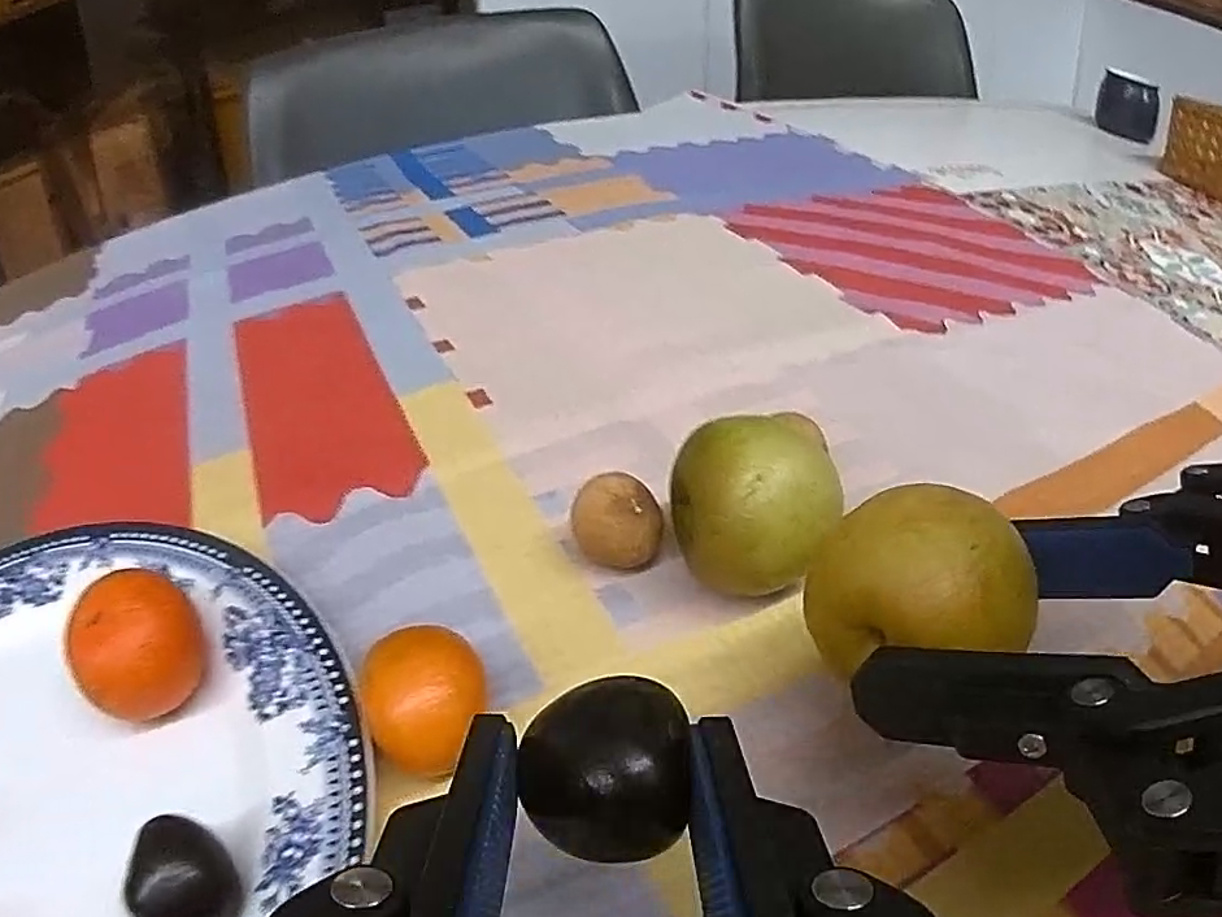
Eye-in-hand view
- The blue-and-white plate at (318, 721) — depth? Use a full sentence.
- The scene depth at the blue-and-white plate at (318, 721) is 17.8 cm.
- More than 7.2 cm wide: is that true of the loose orange at (422, 698)? Write 1 for yes and 0 for no.
- 0
- How far off is the worktop at (1000, 331) from whoever took this picture? Use a full sentence.
- Relative to the camera, the worktop at (1000, 331) sits at a depth of 33.9 cm.
- How far back from the lens is the dark plum at (607, 789)? Use a full sentence.
- The photo places the dark plum at (607, 789) at a depth of 11.0 cm.
